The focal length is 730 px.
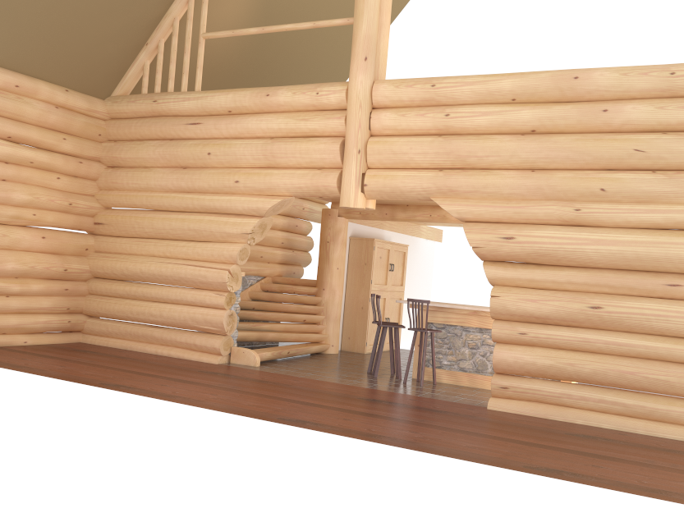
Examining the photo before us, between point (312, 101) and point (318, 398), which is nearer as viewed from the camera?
point (318, 398)

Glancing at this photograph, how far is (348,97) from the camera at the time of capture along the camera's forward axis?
10787 millimetres

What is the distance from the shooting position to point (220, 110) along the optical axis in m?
12.1

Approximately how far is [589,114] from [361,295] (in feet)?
23.1

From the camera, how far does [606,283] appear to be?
357 inches

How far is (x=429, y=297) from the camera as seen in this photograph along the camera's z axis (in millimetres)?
19750

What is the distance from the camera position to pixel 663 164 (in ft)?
29.1

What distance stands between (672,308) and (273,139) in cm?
628

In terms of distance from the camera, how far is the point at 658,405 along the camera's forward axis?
863cm

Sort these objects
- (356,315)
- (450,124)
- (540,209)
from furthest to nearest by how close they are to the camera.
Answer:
1. (356,315)
2. (450,124)
3. (540,209)

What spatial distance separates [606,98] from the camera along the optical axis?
9315 millimetres

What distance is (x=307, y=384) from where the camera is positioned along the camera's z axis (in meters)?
10.3

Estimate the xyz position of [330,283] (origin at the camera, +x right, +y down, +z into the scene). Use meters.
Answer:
(-0.23, 0.55, 14.62)

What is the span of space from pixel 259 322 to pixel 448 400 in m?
4.92

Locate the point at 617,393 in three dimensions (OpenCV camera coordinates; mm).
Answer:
(3377, 1684, 8897)

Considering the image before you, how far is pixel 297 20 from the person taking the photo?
1519cm

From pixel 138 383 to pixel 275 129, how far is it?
4560mm

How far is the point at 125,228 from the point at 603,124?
8.12 metres

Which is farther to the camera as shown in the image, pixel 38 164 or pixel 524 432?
pixel 38 164

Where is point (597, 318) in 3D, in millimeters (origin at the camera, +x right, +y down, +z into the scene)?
(3164, 774, 9007)

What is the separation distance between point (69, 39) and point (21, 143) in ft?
6.04

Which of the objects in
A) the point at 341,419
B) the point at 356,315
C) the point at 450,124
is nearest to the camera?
the point at 341,419
